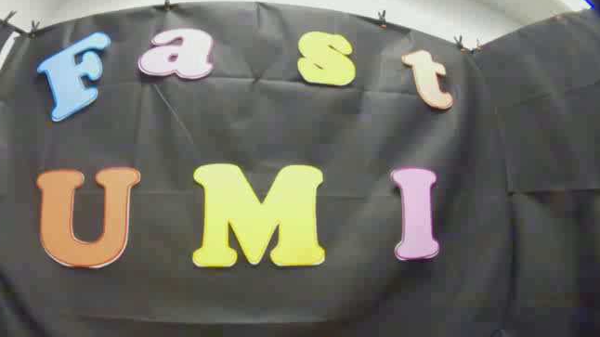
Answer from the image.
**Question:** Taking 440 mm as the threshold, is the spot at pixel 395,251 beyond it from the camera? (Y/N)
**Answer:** Y

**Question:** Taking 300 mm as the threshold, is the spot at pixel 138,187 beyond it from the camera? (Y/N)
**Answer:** Y

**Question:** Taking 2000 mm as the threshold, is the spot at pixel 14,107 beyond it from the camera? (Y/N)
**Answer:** N

